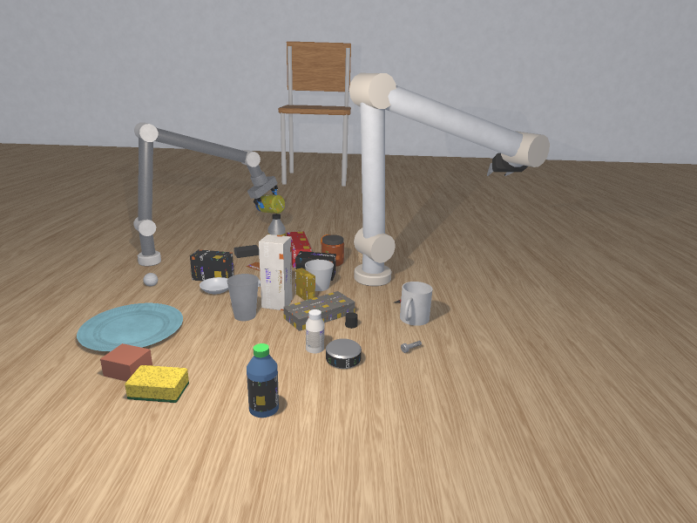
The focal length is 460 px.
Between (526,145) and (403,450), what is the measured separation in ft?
3.129

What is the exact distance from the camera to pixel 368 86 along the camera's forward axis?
1256 mm

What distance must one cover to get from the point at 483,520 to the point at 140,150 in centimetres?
141.2

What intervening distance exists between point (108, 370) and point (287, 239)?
54.7 centimetres

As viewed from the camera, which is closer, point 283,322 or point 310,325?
point 310,325

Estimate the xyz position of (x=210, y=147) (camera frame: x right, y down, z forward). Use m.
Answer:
(-0.492, -0.405, 1.630)

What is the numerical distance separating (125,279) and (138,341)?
43.3 centimetres

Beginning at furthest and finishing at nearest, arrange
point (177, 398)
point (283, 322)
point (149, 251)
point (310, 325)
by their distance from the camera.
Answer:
point (149, 251) → point (283, 322) → point (310, 325) → point (177, 398)

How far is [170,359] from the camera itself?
108.6 cm

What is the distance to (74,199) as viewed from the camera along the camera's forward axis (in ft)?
7.958

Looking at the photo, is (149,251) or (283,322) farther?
(149,251)

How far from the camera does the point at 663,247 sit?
1.953m

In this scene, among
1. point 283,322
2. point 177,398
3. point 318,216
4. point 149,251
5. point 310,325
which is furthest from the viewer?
point 318,216

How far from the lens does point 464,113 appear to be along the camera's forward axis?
1341mm

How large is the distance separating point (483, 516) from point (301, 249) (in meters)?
1.070

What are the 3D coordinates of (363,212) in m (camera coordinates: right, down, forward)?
(0.048, -0.157, 1.455)

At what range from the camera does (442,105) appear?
4.347ft

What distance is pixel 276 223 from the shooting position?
5.429 feet

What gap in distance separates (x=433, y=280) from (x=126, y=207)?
163.3 centimetres

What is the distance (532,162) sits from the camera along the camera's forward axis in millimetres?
1368

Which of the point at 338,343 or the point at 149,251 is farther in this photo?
the point at 149,251

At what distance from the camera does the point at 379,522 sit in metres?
0.701

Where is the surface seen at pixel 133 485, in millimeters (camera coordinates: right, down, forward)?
(-352, 368, 751)
